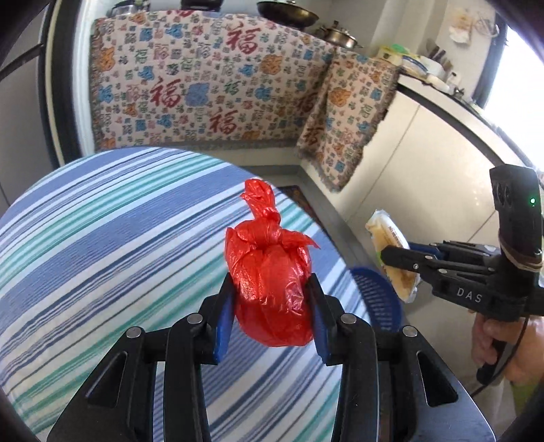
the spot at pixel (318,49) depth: 603 mm
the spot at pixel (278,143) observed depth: 947 mm
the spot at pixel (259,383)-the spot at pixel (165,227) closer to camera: the spot at pixel (259,383)
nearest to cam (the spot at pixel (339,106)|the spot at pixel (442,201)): the spot at pixel (442,201)
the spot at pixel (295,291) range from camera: 105 mm
